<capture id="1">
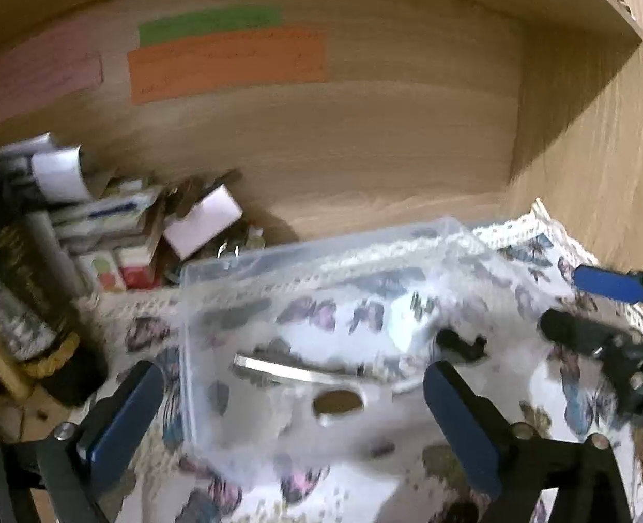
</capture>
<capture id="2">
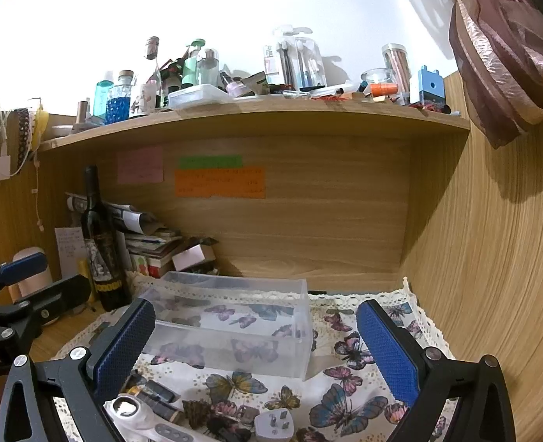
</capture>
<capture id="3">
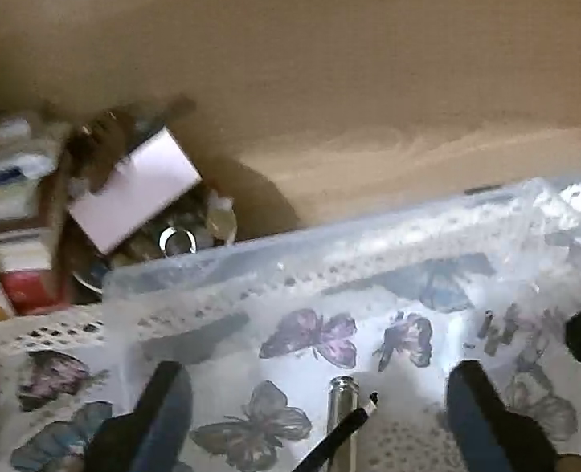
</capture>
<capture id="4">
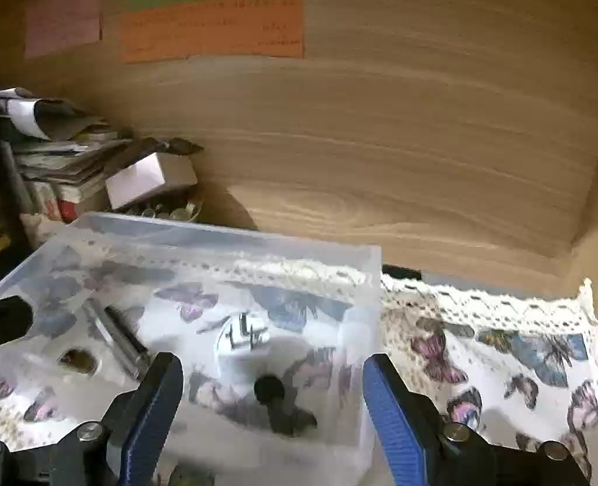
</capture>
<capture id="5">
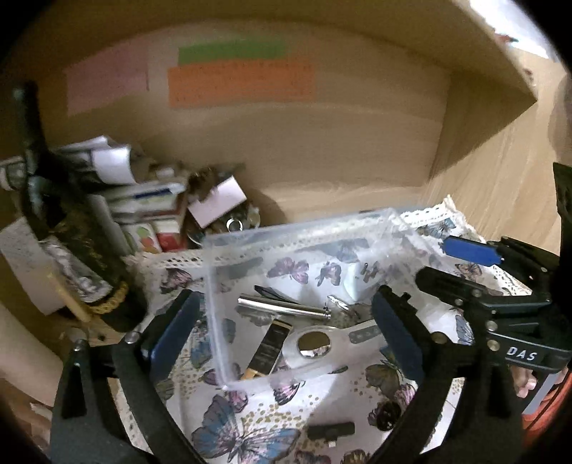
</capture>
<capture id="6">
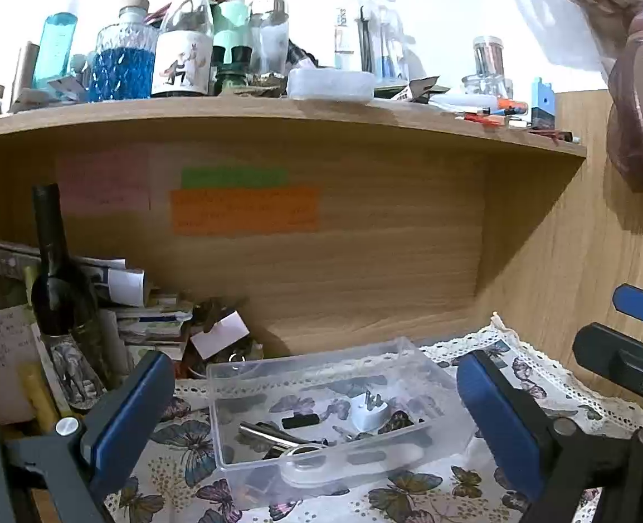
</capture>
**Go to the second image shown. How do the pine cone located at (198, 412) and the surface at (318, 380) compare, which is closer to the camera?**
The pine cone located at (198, 412)

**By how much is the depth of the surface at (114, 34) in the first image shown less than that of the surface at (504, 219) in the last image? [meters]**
0.321 metres

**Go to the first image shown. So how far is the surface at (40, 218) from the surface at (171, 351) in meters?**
0.155 metres

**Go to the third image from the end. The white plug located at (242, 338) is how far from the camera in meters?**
0.222 metres

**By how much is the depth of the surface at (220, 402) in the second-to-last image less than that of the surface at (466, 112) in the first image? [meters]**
0.220 metres

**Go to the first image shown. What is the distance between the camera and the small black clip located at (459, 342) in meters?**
0.245 metres

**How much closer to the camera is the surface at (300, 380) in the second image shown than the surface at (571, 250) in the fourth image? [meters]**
0.051 metres

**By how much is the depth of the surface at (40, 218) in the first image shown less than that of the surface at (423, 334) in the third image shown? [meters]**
0.118 metres

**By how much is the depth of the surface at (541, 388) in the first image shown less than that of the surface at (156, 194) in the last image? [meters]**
0.205 metres

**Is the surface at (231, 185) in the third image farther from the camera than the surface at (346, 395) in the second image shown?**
Yes

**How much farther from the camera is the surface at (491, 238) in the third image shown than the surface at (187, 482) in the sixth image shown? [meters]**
0.076 metres

